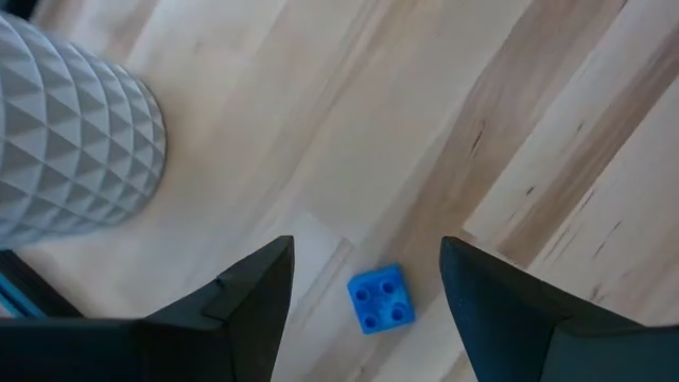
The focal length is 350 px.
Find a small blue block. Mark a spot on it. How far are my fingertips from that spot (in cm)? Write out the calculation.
Where the fingertips would meet: pixel (373, 254), depth ~ 11.0 cm
Small blue block: pixel (379, 299), depth ~ 19.5 cm
Forward = object depth - fingertip depth = 19.5 - 11.0 = 8.5 cm
Right of the fingertips ~ 1.1 cm
Down from the fingertips ~ 4.1 cm
Distance = sqrt(forward**2 + right**2 + down**2) = sqrt(8.5**2 + 1.1**2 + 4.1**2) = 9.5 cm
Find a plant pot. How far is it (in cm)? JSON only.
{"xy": [64, 149], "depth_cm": 16.7}
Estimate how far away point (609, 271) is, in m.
0.19
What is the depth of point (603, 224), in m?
0.19
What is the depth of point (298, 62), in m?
0.22
